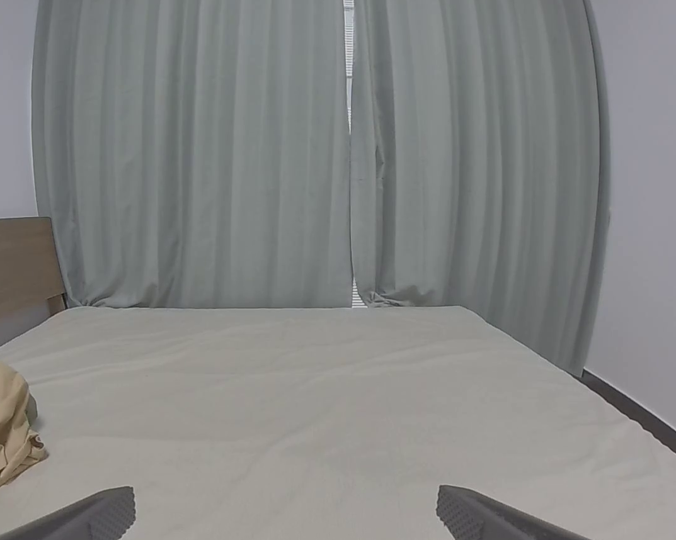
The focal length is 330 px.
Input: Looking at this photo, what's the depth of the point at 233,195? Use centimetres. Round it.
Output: 135 cm.
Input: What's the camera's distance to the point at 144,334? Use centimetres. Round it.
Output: Somewhere near 100 cm.
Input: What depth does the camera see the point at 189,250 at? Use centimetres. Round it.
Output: Somewhere near 137 cm.
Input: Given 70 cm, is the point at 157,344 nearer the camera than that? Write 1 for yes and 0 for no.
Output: 0
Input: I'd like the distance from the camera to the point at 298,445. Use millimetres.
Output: Around 498 mm.
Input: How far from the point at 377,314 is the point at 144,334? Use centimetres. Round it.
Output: Roughly 91 cm in a straight line.
